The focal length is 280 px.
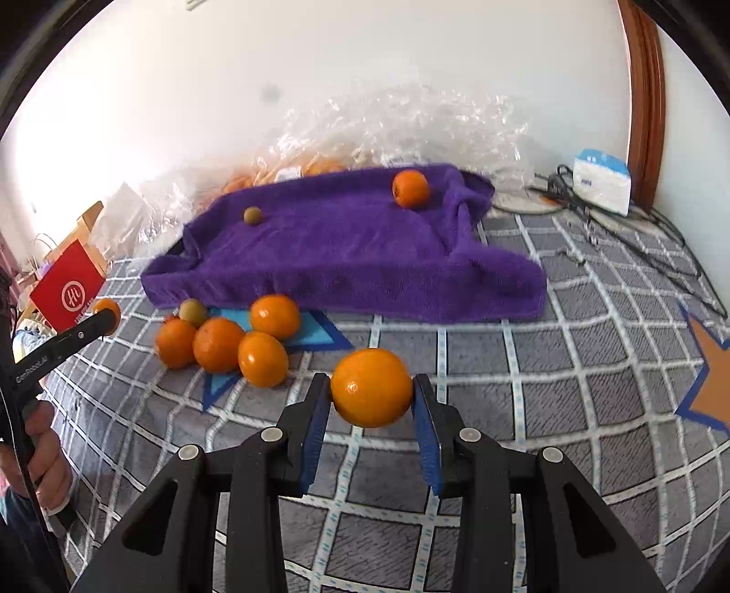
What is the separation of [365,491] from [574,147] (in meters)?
0.571

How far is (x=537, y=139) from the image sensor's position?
0.353 m

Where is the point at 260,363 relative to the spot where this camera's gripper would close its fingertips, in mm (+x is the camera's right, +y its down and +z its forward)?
(-64, -6, 22)

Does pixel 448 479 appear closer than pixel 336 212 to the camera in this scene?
Yes

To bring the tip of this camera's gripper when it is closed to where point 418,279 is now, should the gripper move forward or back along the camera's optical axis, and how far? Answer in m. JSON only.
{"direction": "forward", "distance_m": 0.040}

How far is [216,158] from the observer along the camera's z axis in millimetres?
480

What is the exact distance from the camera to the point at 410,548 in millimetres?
88

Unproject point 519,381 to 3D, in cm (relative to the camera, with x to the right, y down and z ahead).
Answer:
(8.3, 4.0, 13.7)

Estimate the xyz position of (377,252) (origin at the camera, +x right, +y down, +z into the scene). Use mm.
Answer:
(6, -49, 237)

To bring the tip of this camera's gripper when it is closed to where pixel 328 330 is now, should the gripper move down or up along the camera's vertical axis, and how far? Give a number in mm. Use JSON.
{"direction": "up", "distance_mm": 23}

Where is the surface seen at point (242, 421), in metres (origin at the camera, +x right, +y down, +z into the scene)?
(-0.077, 0.067, 0.147)

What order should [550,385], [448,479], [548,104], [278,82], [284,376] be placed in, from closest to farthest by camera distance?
[448,479] < [550,385] < [284,376] < [548,104] < [278,82]

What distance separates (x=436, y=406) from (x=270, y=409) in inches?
4.15

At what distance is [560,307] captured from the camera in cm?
16.5

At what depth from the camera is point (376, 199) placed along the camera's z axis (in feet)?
1.037

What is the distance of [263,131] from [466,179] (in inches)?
15.64

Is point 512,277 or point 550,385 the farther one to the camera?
point 512,277

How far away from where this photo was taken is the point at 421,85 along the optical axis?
335 millimetres

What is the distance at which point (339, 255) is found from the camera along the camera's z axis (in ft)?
0.794

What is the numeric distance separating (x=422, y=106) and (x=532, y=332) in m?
0.361

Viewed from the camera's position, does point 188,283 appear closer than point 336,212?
Yes

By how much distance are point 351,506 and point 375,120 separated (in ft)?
1.529

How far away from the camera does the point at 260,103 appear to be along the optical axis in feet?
1.294

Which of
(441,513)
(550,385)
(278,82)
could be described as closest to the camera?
(441,513)

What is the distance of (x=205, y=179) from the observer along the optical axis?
0.400 meters

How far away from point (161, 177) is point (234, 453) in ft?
2.577

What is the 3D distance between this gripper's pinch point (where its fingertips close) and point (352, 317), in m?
0.073
